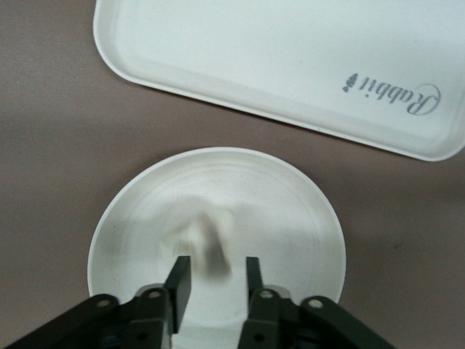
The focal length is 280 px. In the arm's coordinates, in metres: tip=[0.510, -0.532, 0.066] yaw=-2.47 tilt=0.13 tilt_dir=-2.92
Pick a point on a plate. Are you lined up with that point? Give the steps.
Plate: at (220, 206)
Going straight down, the gripper lands at: (212, 245)
Error right in the image ~ 0.007 m
Error up in the image ~ 0.030 m
Image right, in the arm's axes = (cos(yaw), sin(yaw)) = (cos(-2.47), sin(-2.47)) = (-0.783, -0.622)
Image up, in the arm's axes = (-sin(yaw), cos(yaw)) = (0.622, -0.783)
Move = error right * image right + error up * image up = 0.007 * (-0.783, -0.622) + 0.030 * (0.622, -0.783) = (0.013, -0.028) m
Target = tip + move = (0.510, -0.532) + (0.013, -0.028) = (0.523, -0.560) m
Length of the move = sqrt(0.013**2 + (-0.028)**2) = 0.031 m
Lined up (within 0.02 m)? 0.031 >= 0.02, so no
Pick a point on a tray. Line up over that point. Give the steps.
Tray: at (367, 72)
Going straight down, the gripper lands at: (212, 245)
Error right in the image ~ 0.125 m
Error up in the image ~ 0.132 m
Image right, in the arm's axes = (cos(yaw), sin(yaw)) = (cos(-2.47), sin(-2.47)) = (-0.783, -0.622)
Image up, in the arm's axes = (-sin(yaw), cos(yaw)) = (0.622, -0.783)
Move = error right * image right + error up * image up = 0.125 * (-0.783, -0.622) + 0.132 * (0.622, -0.783) = (-0.016, -0.181) m
Target = tip + move = (0.510, -0.532) + (-0.016, -0.181) = (0.494, -0.713) m
Length of the move = sqrt((-0.016)**2 + (-0.181)**2) = 0.182 m
Already lined up (within 0.02 m)? 0.182 >= 0.02, so no
